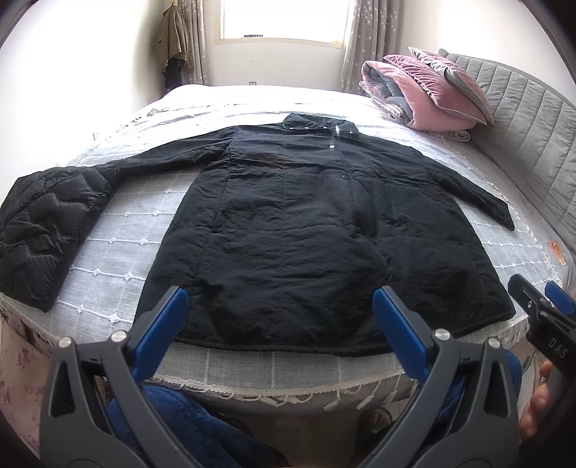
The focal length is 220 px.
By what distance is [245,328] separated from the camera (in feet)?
0.676

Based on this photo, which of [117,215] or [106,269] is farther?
[117,215]

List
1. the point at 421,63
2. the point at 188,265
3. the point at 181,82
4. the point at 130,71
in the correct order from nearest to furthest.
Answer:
the point at 188,265, the point at 421,63, the point at 130,71, the point at 181,82

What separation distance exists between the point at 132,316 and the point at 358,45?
2.638 meters

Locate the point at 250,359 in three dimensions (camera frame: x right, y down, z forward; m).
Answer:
(-0.029, 0.130, 0.193)

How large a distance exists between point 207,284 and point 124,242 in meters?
0.188

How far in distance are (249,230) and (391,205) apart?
0.866 feet

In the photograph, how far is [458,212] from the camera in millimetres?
378

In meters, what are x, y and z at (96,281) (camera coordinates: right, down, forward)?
(-0.273, 0.078, 0.240)

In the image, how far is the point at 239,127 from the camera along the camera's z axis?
59.4 cm

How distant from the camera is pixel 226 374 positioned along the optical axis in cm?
17.9

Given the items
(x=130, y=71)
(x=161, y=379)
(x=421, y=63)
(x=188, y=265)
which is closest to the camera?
(x=161, y=379)

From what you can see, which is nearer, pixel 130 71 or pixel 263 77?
pixel 130 71

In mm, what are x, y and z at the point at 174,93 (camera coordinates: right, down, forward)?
(-680, -878, 1124)

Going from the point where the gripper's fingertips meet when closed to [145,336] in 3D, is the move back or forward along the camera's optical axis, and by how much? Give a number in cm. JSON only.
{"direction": "back", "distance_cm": 6.3}

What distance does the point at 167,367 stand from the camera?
0.569ft

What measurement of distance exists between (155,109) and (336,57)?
2.057 meters

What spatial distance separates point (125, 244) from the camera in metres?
0.296

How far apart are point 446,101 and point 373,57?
1577 millimetres

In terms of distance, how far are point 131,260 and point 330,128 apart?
0.644 m

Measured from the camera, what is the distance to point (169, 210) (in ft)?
1.164

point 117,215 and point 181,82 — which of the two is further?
point 181,82

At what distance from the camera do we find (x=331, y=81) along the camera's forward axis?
2046mm

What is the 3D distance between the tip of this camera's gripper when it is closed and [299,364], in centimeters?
11.7

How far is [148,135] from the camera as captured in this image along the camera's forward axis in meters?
0.616

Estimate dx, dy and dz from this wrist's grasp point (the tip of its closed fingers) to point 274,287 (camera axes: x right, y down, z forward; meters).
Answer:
(-0.005, 0.028, 0.105)

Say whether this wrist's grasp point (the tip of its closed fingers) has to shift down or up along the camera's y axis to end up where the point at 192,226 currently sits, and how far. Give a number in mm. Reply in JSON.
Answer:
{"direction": "up", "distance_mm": 39}
